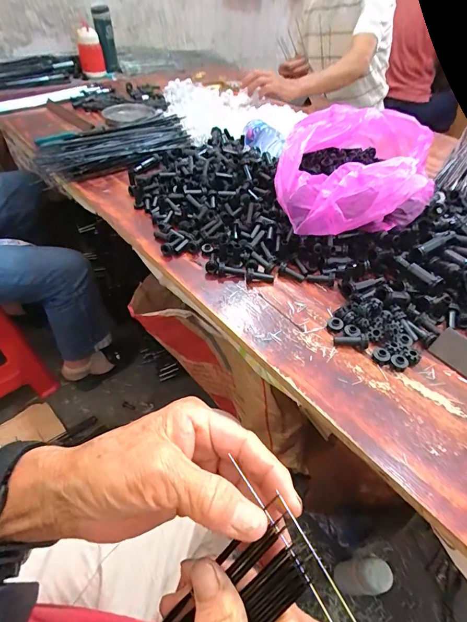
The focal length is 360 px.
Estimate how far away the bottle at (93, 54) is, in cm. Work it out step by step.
Endpoints: (84, 23), (96, 78)
Real span: about 19.4 cm
Span in the image = sqrt((96 - 84)^2 + (78 - 23)^2) = 56 px
Distance from the camera = focal length * real span / span in the image = 360 * 19.4 / 56 = 124.7 cm
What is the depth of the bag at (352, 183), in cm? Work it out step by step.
Endpoints: (274, 181), (434, 182)
Real span: about 24.5 cm
Span in the image = sqrt((434 - 274)^2 + (182 - 181)^2) = 160 px
Distance from the camera = focal length * real span / span in the image = 360 * 24.5 / 160 = 55.1 cm
